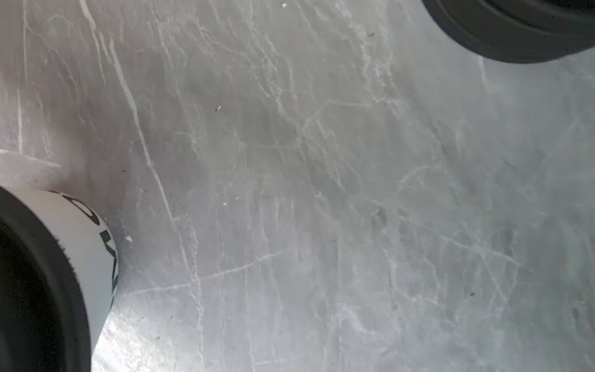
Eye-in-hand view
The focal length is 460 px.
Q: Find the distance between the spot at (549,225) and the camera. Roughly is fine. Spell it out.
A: twenty-three centimetres
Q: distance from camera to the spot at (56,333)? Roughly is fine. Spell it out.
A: ten centimetres
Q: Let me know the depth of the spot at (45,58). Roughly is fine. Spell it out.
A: nineteen centimetres
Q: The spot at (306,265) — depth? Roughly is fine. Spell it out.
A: twenty-two centimetres
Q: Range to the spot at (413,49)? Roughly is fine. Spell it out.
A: twenty-two centimetres
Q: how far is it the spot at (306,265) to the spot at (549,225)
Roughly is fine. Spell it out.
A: ten centimetres
